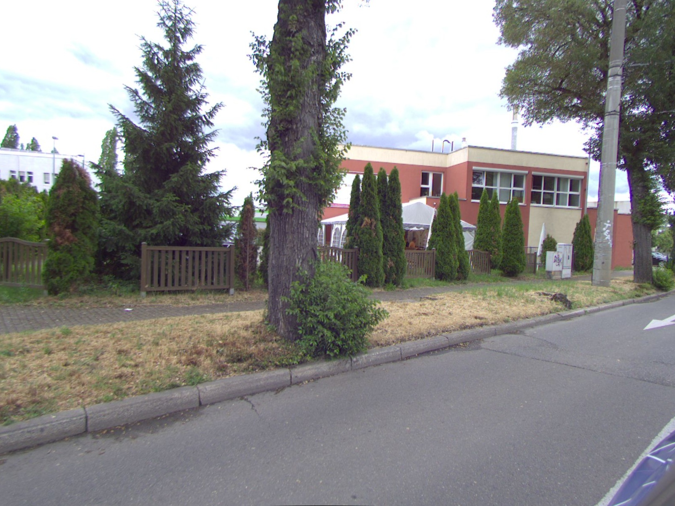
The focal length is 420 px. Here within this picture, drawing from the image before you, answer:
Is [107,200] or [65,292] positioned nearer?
[65,292]

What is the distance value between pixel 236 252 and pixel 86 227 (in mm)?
3200

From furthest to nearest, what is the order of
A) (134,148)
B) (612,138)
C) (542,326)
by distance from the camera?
(612,138), (134,148), (542,326)

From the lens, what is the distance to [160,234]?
9279 millimetres

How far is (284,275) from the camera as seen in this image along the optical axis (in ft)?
17.0

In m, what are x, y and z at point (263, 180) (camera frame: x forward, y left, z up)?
(4.97, 0.90, 0.84)

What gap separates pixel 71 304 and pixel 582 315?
11.0 meters

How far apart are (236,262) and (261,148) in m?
5.62

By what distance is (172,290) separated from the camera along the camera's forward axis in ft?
29.9

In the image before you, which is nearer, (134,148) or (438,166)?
(134,148)

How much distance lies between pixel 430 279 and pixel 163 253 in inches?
344

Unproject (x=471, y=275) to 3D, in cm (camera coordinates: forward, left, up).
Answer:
(1604, -506, -80)

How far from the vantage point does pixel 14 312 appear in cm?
678

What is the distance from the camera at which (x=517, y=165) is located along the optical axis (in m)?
26.0

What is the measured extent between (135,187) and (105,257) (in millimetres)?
1751

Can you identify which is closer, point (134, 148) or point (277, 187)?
point (277, 187)

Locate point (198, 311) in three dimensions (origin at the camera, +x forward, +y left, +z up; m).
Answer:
(7.69, 2.59, -1.04)

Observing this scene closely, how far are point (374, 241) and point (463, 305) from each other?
3668mm

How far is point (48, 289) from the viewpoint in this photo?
319 inches

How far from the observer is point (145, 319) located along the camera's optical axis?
6.13 meters

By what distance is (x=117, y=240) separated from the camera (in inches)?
370

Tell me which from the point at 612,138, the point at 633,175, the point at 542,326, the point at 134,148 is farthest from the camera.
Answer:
the point at 633,175

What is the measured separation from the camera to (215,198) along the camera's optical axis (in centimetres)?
991
